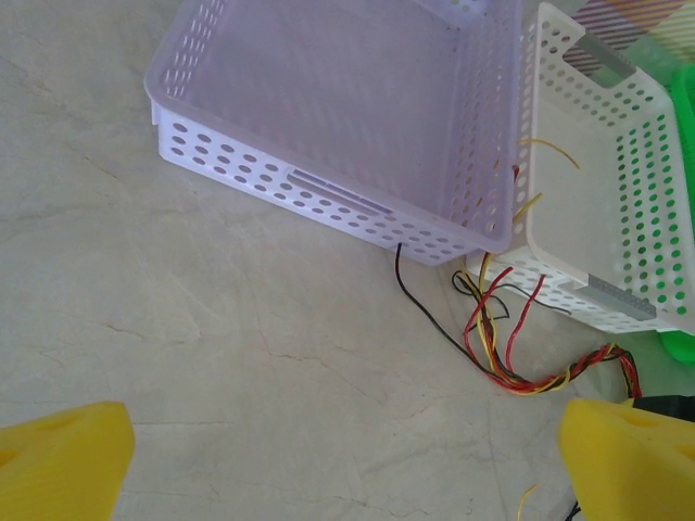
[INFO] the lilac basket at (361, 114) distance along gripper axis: 339 mm
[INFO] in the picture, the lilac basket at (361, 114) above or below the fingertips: Above
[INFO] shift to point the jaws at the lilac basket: Right by 18 mm, up by 23 mm
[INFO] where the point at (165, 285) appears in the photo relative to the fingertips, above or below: Above
